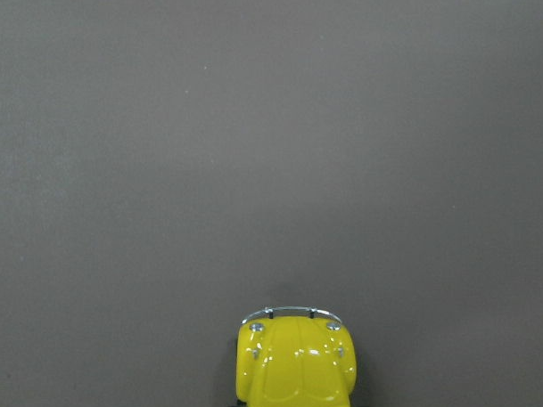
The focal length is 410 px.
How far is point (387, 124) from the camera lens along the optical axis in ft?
0.801

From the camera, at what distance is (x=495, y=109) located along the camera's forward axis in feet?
0.830

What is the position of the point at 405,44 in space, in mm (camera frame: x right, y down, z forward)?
(86, -102, 268)

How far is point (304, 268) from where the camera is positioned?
20.8 cm

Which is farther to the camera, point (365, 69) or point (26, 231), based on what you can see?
point (365, 69)

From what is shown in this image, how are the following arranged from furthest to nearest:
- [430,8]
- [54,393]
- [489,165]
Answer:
[430,8] → [489,165] → [54,393]

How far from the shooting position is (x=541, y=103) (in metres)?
0.257

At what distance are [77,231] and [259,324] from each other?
0.345ft

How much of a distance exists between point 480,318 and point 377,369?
0.201ft

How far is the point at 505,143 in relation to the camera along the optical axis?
24.5 cm

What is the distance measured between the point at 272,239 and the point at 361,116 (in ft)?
0.306

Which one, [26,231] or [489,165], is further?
[489,165]

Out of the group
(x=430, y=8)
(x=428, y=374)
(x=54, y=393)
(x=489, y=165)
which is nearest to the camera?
(x=54, y=393)

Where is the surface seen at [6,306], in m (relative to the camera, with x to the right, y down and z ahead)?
(-0.120, 0.047, 0.186)

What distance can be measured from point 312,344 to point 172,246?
9.1cm

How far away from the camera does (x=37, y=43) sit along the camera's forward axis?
0.236 metres

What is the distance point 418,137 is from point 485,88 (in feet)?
0.193

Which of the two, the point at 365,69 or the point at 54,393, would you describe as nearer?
the point at 54,393

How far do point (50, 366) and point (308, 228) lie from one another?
5.30 inches

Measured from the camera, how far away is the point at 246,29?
0.841 ft

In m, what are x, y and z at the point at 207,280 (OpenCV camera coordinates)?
(-0.031, 0.037, 0.199)

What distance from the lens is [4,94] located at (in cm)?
22.2

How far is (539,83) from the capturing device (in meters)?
0.262
